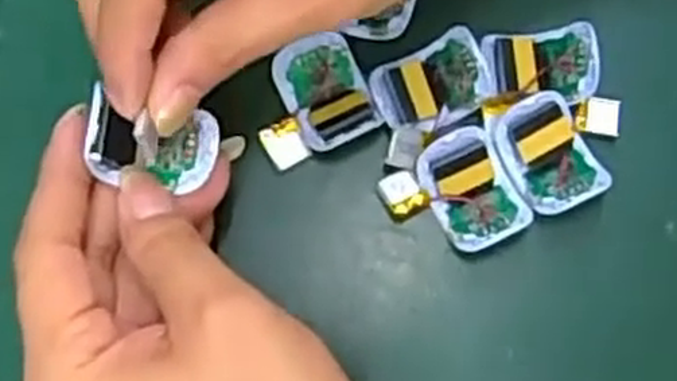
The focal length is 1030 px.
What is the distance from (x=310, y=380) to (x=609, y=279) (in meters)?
0.18

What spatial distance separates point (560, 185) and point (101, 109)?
0.16 m

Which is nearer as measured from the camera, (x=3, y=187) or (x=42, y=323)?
(x=42, y=323)

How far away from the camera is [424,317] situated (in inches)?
16.24

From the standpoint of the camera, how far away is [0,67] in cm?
39.6

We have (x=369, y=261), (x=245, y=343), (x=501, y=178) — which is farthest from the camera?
(x=369, y=261)

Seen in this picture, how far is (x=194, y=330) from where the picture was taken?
27.5 centimetres

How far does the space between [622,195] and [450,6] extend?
104 mm

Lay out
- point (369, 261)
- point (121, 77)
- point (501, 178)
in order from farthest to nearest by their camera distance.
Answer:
point (369, 261) → point (501, 178) → point (121, 77)

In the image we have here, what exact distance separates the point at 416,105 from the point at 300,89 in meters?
0.04

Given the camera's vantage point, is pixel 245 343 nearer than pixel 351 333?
Yes

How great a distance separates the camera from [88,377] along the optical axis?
269 millimetres

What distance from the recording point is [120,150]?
32.5 centimetres

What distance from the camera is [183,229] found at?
1.018 ft

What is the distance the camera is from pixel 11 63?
39.7cm

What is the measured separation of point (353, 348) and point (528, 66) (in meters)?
0.13

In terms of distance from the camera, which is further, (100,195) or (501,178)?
(501,178)

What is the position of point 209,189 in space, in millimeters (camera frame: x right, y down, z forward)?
(-42, 0, 335)

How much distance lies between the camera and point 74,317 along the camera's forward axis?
11.07 inches

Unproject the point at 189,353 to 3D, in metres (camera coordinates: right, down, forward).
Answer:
(-0.039, 0.042, 0.271)

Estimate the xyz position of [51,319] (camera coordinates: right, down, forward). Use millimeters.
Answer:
(-77, 35, 280)

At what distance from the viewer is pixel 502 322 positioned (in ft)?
1.35

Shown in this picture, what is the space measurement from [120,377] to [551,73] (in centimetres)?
19.9
